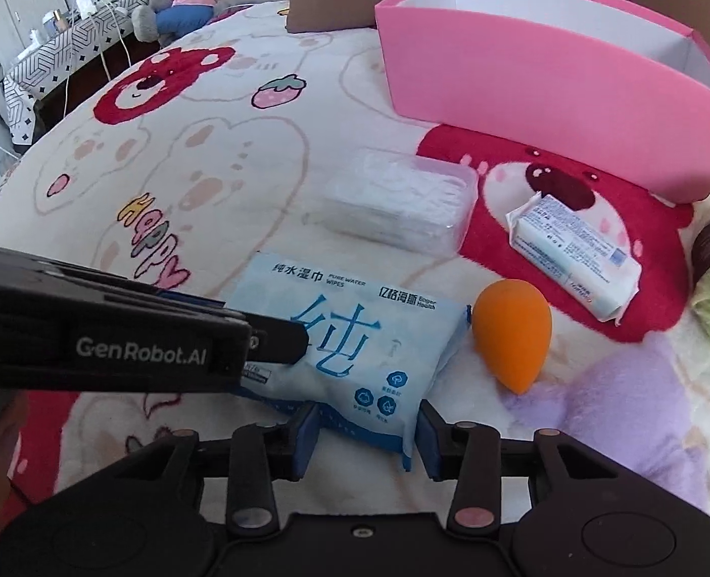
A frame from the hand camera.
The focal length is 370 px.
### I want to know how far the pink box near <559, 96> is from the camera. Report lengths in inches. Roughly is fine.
Looks like 8 inches.

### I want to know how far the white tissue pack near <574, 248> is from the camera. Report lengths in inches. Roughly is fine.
Looks like 7 inches.

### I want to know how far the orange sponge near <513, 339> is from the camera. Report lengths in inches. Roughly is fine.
Looks like 6 inches.

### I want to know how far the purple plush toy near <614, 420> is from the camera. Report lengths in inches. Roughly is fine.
Looks like 5 inches.

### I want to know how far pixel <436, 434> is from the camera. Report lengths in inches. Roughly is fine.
Looks like 4 inches.

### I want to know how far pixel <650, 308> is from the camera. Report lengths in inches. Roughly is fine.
Looks like 7 inches.

